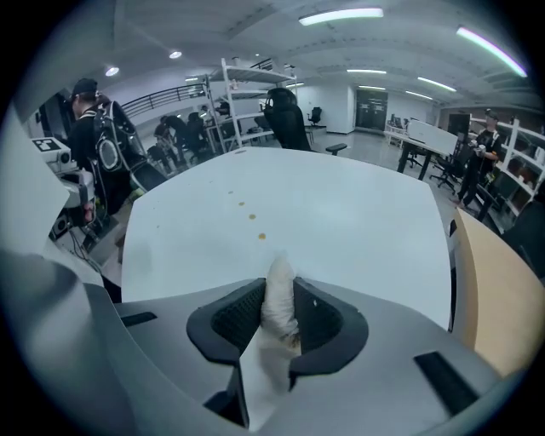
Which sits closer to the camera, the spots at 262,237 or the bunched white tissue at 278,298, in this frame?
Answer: The bunched white tissue
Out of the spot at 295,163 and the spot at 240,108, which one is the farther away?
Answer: The spot at 240,108
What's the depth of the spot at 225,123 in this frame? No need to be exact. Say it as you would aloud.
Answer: Two thousand two hundred thirty-seven millimetres
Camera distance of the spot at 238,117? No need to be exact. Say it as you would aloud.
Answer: One thousand seven hundred five millimetres
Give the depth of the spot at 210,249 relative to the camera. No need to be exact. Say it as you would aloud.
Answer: One hundred fifty-six millimetres
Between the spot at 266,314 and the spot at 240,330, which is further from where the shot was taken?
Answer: The spot at 266,314
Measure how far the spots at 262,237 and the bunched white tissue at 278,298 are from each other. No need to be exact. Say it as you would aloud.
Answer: Eighty millimetres
